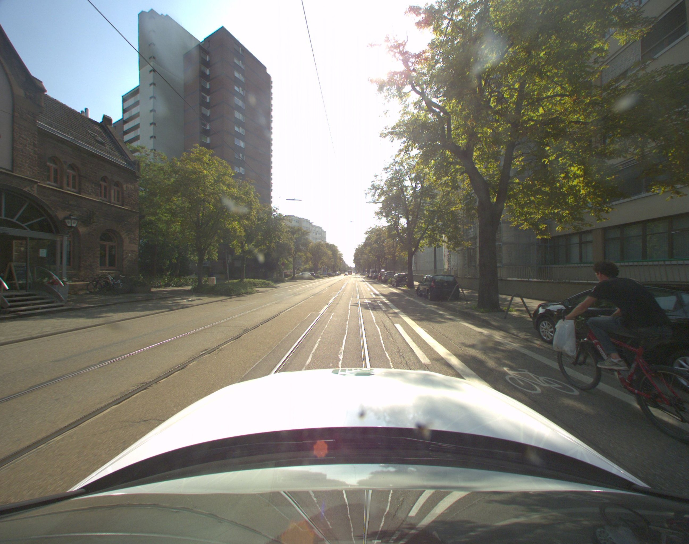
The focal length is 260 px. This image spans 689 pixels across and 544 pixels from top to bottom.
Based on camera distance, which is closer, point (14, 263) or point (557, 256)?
point (14, 263)

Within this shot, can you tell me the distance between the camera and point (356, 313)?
9.57 m

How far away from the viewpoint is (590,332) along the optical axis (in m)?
3.26

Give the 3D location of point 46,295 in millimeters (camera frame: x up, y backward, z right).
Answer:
(-987, -10336, -12145)

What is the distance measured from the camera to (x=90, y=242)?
14438 mm

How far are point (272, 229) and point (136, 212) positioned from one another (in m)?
10.7

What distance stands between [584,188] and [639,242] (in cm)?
1442

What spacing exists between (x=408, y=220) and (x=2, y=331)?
75.5ft

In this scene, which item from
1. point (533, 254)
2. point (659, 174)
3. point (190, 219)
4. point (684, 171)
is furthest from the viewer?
point (533, 254)

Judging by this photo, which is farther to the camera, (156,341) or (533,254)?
(533,254)

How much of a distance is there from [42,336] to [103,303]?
5.51 metres

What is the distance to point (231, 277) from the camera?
46.5 meters

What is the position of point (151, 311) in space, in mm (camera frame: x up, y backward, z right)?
(-1723, -10914, -8374)

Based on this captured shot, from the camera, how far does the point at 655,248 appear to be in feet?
52.6

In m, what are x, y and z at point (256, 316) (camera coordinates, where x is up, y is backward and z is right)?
(-1.66, -9.47, -3.40)

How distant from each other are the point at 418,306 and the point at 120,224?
18.8 meters

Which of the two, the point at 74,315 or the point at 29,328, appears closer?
the point at 29,328

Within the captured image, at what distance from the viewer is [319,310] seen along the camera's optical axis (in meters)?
10.3

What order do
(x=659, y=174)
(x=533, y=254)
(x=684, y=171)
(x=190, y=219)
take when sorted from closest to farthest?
1. (x=659, y=174)
2. (x=684, y=171)
3. (x=190, y=219)
4. (x=533, y=254)

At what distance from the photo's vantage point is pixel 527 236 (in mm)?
23412

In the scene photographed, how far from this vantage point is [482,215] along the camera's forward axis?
391 inches

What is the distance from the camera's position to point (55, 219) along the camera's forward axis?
10.6m

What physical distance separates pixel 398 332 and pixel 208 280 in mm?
29081
